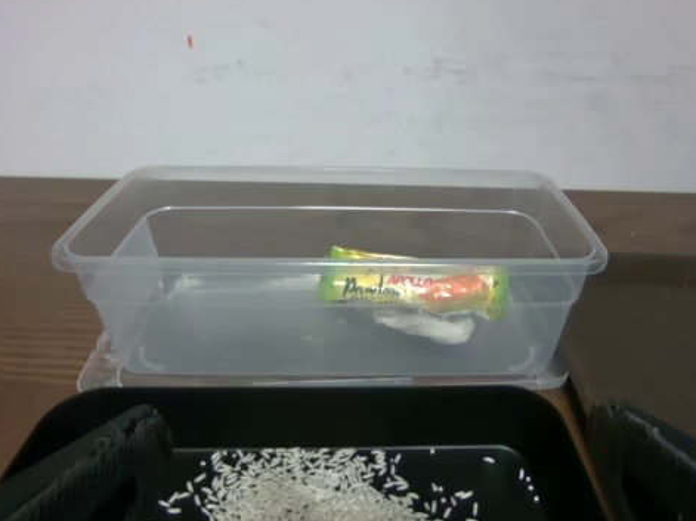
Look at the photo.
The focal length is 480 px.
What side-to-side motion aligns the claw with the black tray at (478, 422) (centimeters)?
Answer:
Right by 6.1 centimetres
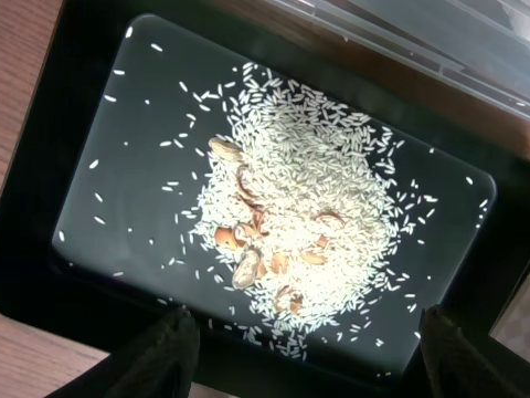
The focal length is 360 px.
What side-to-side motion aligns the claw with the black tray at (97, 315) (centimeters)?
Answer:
Left by 12.3 centimetres
